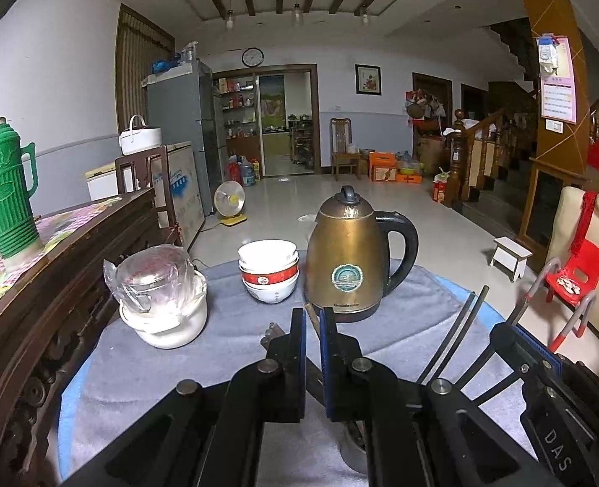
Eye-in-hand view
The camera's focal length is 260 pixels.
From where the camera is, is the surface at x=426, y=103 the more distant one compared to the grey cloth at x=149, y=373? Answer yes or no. yes
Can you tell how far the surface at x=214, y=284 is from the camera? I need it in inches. 23.3 in
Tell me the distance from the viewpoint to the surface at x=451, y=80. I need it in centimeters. 375.9 cm
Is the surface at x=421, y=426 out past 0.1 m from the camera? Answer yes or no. no
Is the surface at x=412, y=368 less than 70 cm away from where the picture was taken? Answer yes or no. yes
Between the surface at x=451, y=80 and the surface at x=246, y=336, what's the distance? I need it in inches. 225.3 in
